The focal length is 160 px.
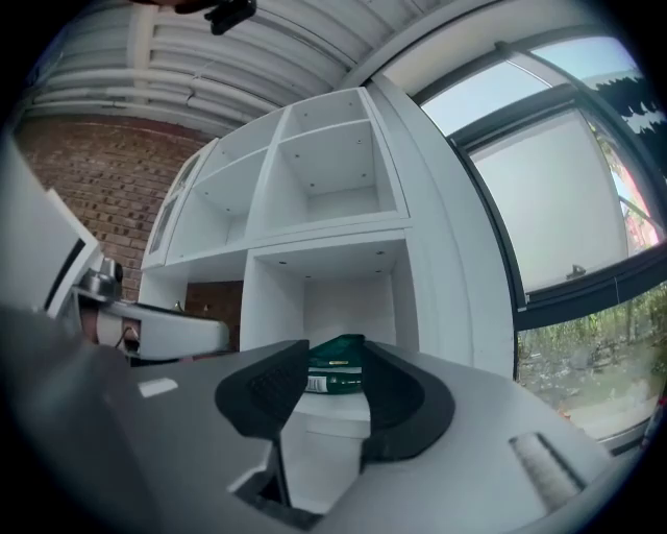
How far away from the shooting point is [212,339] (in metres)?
0.10

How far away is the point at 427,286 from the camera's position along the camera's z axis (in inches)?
7.20

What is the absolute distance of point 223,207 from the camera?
1.932ft

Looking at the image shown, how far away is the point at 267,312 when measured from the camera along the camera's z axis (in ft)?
0.92

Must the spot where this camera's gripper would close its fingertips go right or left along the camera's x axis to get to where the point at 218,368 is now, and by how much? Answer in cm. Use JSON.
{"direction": "left", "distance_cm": 3.9}

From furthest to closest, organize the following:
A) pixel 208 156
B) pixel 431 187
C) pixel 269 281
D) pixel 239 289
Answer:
pixel 239 289
pixel 208 156
pixel 431 187
pixel 269 281

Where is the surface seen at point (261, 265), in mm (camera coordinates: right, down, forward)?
(-138, 2, 278)

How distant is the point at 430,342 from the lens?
162 millimetres

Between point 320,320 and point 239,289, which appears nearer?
point 320,320

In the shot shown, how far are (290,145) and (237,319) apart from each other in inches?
38.22

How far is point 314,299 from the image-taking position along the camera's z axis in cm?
44.5

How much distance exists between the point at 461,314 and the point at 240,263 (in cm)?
53.5

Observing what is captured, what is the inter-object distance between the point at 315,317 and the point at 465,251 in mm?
425

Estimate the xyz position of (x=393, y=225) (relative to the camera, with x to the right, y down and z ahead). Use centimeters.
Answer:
(8.4, -5.6, 21.6)

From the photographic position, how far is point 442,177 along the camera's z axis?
37.1 cm

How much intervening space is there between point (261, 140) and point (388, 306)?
86.7 cm

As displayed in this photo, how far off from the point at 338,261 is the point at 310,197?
38.2 cm

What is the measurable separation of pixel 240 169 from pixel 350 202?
1.279 feet

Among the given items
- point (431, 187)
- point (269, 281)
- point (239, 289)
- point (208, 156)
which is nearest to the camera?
point (269, 281)

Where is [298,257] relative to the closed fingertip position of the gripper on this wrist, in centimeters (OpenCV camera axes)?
(-5.7, -6.6, 16.5)

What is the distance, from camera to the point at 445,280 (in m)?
0.34

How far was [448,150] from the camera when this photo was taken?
355mm

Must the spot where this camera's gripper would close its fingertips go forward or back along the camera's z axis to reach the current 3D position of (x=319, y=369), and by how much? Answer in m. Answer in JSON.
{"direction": "forward", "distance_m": 0.124}

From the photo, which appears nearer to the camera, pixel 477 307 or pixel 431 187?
pixel 477 307

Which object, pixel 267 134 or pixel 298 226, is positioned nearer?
pixel 298 226

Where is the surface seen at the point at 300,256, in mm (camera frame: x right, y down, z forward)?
(-59, -14, 266)

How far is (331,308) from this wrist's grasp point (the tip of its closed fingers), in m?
0.33
